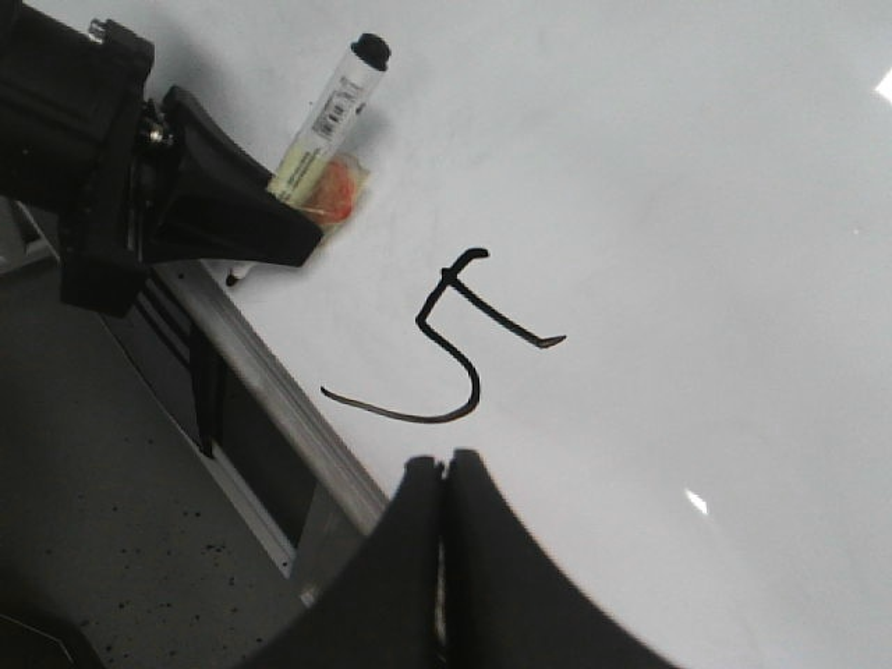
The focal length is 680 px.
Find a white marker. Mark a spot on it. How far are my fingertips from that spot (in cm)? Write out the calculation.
Where the fingertips would meet: pixel (455, 504), depth ~ 11.7 cm
White marker: pixel (360, 70), depth ~ 26.3 cm
Ahead = object depth - fingertip depth = 26.3 - 11.7 = 14.6 cm
Right of the fingertips ~ -3.6 cm
Down from the fingertips ~ -12.7 cm
Straight-line distance = sqrt(ahead**2 + right**2 + down**2) = sqrt(14.6**2 + (-3.6)**2 + (-12.7)**2) = 19.7 cm
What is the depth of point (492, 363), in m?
0.283
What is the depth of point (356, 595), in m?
0.072
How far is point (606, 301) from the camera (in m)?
0.267
